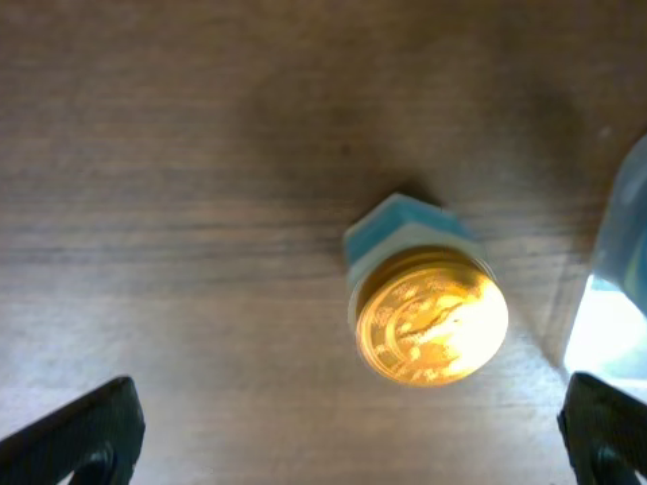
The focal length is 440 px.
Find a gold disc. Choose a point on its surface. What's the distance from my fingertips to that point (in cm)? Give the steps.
Where the fingertips would meet: pixel (351, 398), depth: about 9.5 cm
Gold disc: pixel (433, 307), depth: about 11.0 cm
Ahead = object depth - fingertip depth = 11.0 - 9.5 = 1.5 cm
Right of the fingertips: about 2.0 cm
Down from the fingertips: about -1.8 cm
Distance = sqrt(ahead^2 + right^2 + down^2) = sqrt(1.5^2 + 2.0^2 + (-1.8)^2) = 3.1 cm
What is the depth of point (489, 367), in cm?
18.5
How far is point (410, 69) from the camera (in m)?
0.14
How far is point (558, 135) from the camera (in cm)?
14.7
